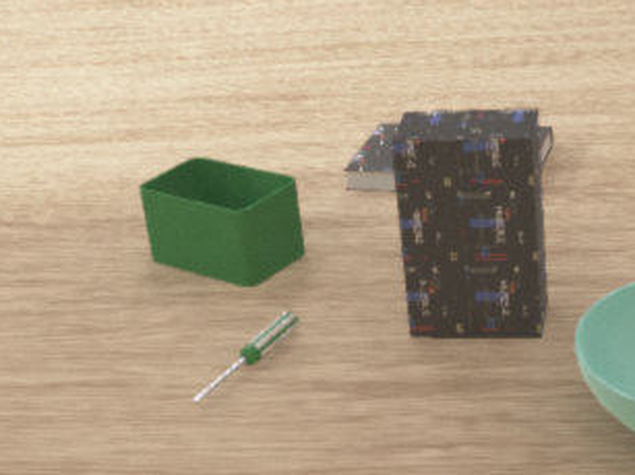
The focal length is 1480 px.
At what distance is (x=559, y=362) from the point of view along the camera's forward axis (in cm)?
107.8

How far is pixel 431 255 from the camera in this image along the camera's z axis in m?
1.100

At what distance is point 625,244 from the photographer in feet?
4.060

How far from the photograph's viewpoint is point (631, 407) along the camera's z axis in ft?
2.998

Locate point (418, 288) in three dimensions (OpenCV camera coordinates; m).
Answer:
(0.077, 0.038, 1.115)

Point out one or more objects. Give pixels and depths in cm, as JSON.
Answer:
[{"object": "screwdriver", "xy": [259, 347], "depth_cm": 112.4}, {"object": "box", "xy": [472, 224], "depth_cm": 108.1}]

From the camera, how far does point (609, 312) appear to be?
103.3 cm

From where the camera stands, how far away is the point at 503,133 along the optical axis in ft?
3.464

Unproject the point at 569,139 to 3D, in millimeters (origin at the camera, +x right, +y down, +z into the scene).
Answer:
(249, -97, 1458)

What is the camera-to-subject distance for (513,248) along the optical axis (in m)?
1.083

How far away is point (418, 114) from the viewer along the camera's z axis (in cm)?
110.8
